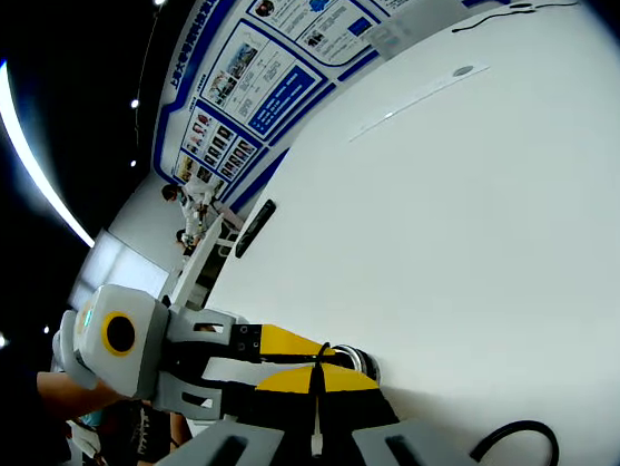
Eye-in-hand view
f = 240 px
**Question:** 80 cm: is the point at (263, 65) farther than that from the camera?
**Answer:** yes

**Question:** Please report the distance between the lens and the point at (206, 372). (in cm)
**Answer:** 33.6

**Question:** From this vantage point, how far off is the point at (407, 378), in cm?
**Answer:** 10.5

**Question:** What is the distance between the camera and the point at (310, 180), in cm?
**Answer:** 46.2

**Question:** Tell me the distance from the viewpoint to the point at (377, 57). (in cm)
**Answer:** 152.3

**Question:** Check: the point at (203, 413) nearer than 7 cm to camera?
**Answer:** no

